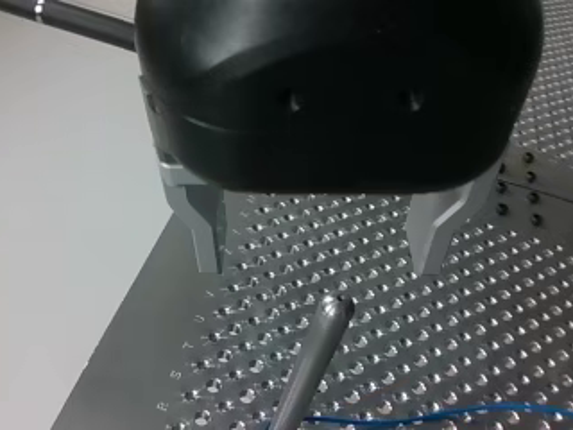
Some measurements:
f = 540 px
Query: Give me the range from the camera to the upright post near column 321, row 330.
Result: 0.177 m
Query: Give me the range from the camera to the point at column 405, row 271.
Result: 0.403 m
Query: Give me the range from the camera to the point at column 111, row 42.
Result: 0.613 m
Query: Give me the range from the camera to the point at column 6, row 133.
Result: 0.455 m
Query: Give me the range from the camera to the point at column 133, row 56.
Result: 0.579 m
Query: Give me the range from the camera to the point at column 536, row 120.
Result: 0.593 m
